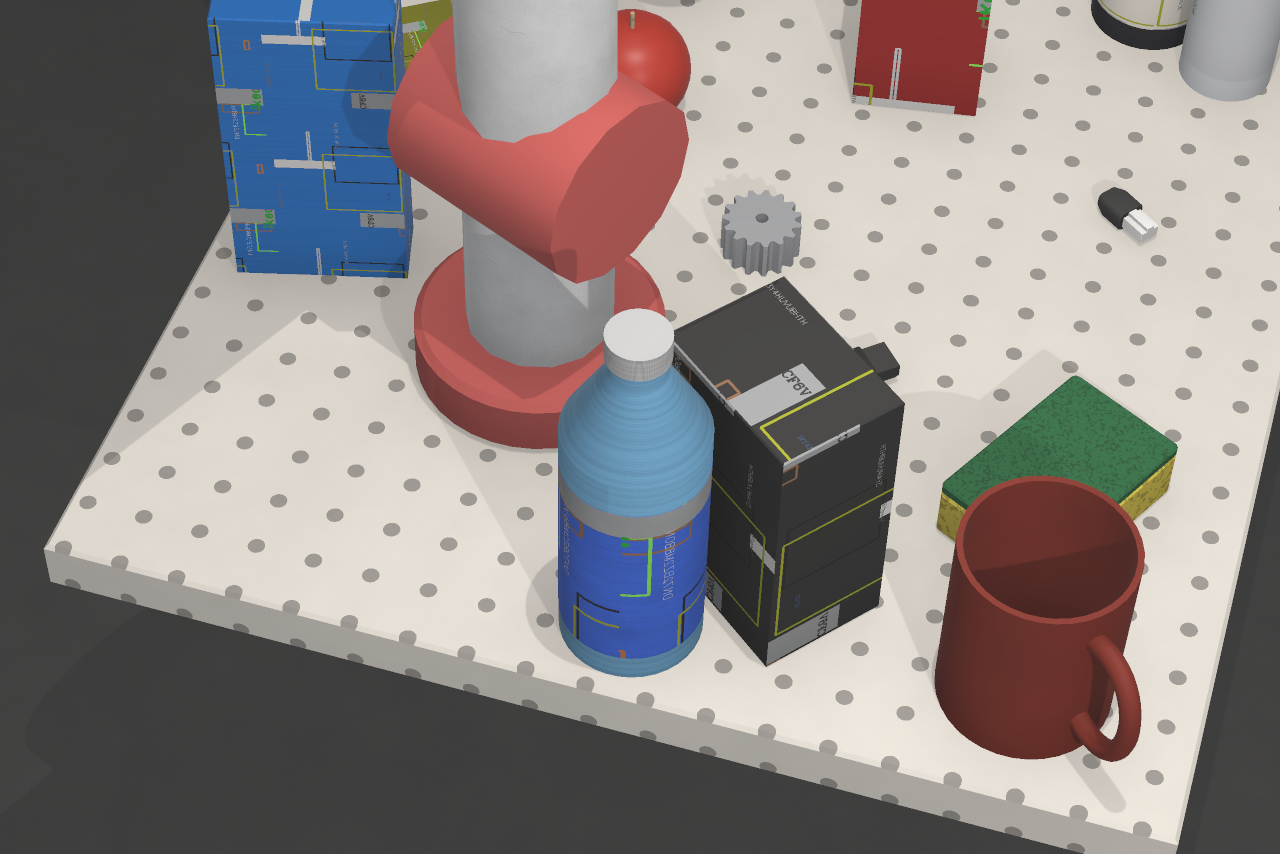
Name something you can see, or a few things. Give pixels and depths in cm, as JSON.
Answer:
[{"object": "box", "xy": [312, 135], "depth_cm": 150.1}, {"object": "plug", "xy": [1126, 214], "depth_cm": 160.4}]

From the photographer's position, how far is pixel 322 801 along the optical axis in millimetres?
2273

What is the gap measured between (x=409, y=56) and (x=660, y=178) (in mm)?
272

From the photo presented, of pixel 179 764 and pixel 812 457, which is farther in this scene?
pixel 179 764

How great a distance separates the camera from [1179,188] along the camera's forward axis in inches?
64.28

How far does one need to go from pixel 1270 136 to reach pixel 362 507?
1.803 feet

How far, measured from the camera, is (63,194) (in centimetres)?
267.7

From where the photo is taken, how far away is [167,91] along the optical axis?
2.764 meters

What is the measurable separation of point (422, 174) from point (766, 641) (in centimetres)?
27.1

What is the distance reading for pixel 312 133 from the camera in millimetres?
1500

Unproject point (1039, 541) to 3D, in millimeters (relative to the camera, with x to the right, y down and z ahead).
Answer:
(184, 53, 1398)

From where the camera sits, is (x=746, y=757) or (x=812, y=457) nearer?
(x=812, y=457)

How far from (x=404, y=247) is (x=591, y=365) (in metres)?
0.132

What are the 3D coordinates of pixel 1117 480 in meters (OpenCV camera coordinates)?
(0.229, 0.026, 1.455)

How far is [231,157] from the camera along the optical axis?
4.969 ft

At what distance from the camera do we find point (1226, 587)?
1459 millimetres

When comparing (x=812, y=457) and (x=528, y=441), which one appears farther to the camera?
(x=528, y=441)

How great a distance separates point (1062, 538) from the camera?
1393 millimetres
